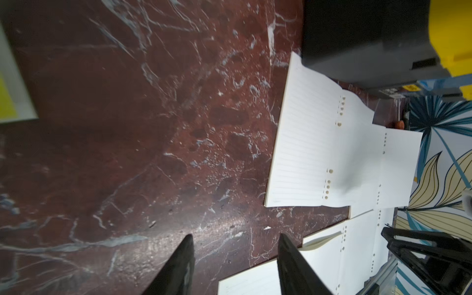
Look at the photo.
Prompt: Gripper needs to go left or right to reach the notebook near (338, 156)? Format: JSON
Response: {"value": "right"}

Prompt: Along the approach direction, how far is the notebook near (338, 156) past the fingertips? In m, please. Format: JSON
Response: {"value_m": 0.222}

